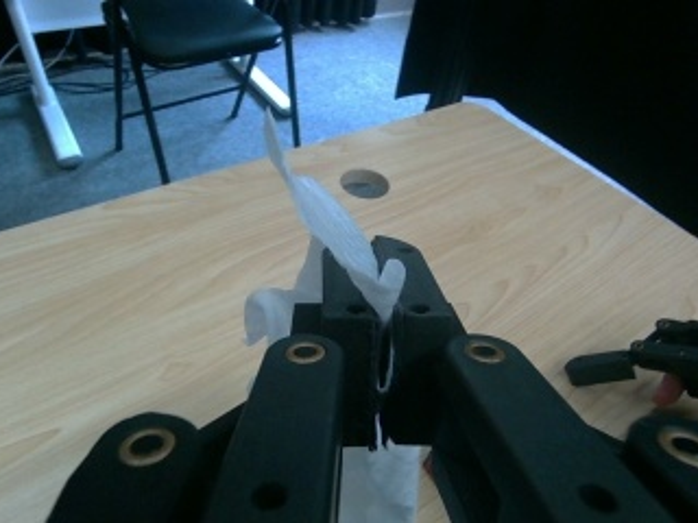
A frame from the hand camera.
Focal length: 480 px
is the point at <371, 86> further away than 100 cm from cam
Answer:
Yes
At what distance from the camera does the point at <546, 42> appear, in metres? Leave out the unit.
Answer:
1.39
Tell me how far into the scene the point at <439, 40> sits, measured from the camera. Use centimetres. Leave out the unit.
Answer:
144
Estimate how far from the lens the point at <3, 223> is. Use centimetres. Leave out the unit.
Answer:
118
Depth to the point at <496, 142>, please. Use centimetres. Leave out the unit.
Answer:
57
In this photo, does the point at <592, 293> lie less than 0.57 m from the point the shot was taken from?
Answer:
Yes
